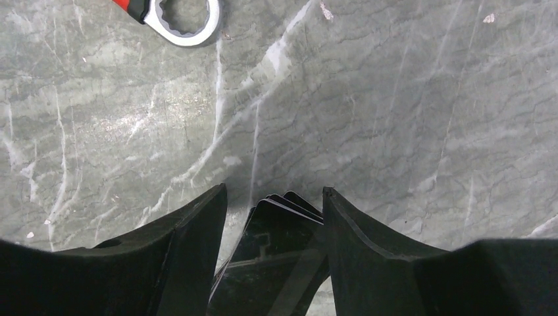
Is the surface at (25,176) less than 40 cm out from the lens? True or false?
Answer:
true
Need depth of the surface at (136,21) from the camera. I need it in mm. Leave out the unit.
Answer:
129
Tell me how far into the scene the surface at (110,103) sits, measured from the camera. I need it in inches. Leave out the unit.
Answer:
5.5
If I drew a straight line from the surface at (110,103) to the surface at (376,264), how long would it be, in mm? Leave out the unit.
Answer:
139
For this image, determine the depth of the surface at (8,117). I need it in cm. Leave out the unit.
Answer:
13.9
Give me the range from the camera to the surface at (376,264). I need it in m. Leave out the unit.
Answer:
0.060
